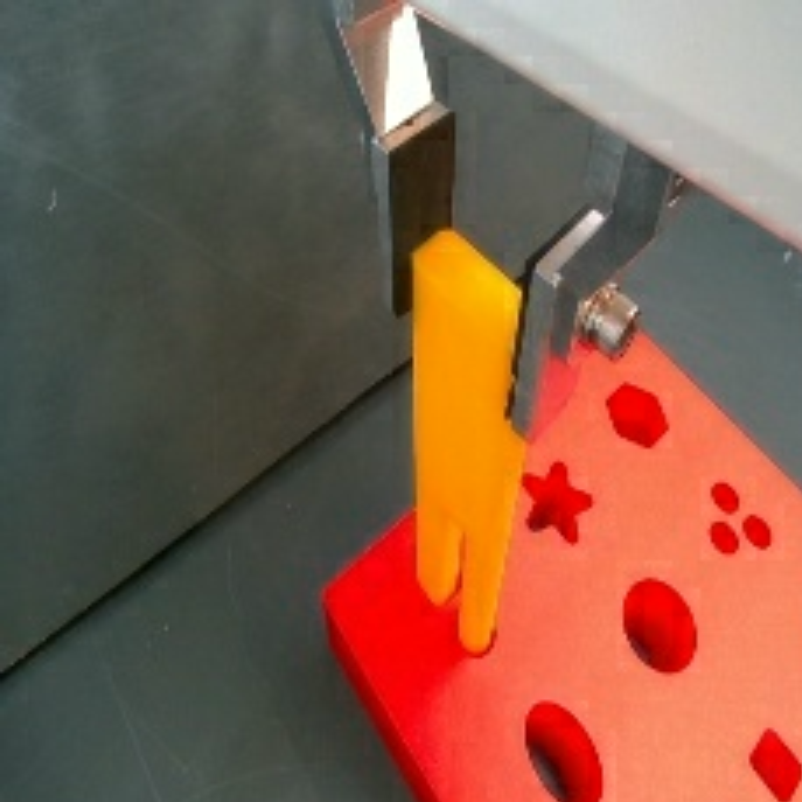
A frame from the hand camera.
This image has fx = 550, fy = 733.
Prompt: Right or left: which direction should I push the red block at pixel (x=646, y=705) to close its gap with the photo's centre line?
Response: left

Prompt: Should a rope on the red block at pixel (x=646, y=705) be pulled leftwards to centre it in the frame?
Response: yes

Prompt: With a gradient filter shading the upper part of the frame, which of the red block at pixel (x=646, y=705) or the tall orange-yellow bar receives heavier shading?
Response: the tall orange-yellow bar

